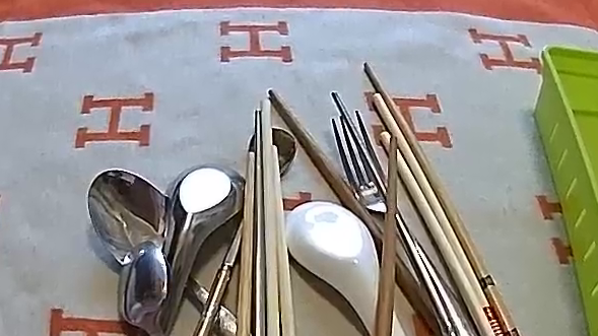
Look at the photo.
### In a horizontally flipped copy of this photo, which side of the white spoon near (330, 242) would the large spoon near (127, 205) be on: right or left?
right

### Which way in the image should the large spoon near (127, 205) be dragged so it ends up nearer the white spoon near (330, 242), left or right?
right

